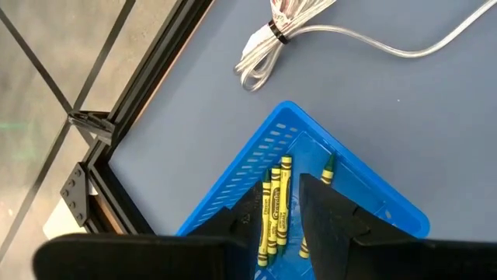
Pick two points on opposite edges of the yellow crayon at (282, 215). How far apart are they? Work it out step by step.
Real size: about 8.7 cm
Edge pixels: (281, 253), (286, 155)
Size in pixels = sqrt((286 - 281)^2 + (253 - 155)^2) = 98 px
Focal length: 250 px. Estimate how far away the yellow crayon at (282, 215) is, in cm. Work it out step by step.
Depth = focal length * real size / size in pixels = 250 * 8.7 / 98 = 22.2 cm
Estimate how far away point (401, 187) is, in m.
0.19
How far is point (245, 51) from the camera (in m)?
0.21
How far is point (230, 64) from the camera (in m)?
0.24
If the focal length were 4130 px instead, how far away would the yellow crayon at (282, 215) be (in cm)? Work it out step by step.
Depth = focal length * real size / size in pixels = 4130 * 8.7 / 98 = 366.6 cm
